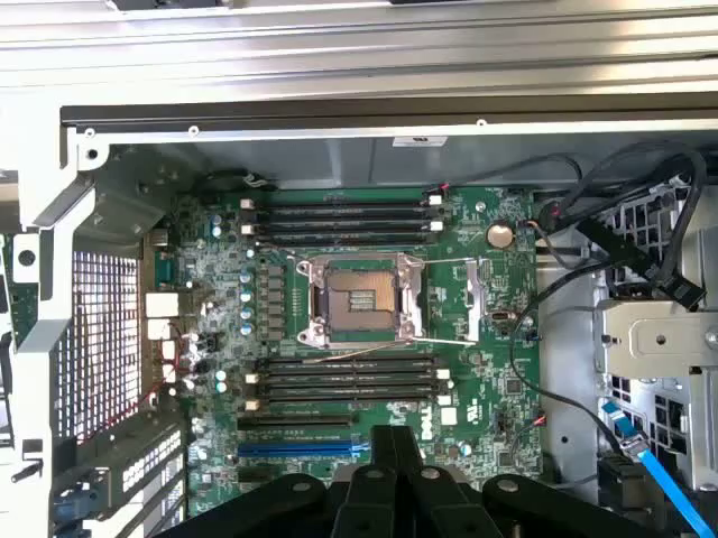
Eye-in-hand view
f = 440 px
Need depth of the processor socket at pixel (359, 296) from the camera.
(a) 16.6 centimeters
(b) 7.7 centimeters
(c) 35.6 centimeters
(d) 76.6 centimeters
(c) 35.6 centimeters

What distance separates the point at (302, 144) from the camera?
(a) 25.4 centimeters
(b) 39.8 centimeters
(a) 25.4 centimeters

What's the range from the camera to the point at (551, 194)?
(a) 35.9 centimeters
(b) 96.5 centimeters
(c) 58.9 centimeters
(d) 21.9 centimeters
(a) 35.9 centimeters

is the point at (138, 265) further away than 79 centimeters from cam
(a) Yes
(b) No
(b) No

